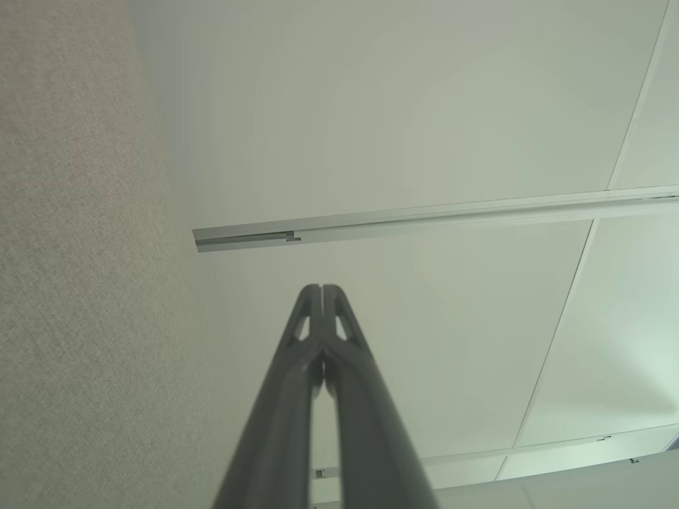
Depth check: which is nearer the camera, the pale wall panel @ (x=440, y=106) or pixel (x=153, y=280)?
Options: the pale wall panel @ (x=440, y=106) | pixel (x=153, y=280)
pixel (x=153, y=280)
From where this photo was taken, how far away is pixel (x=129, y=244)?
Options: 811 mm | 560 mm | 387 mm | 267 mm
267 mm
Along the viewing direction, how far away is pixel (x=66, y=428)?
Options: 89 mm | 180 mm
180 mm
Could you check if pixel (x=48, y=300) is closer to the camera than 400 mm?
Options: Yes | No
Yes
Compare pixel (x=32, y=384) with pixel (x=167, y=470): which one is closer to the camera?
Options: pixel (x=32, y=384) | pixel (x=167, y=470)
pixel (x=32, y=384)
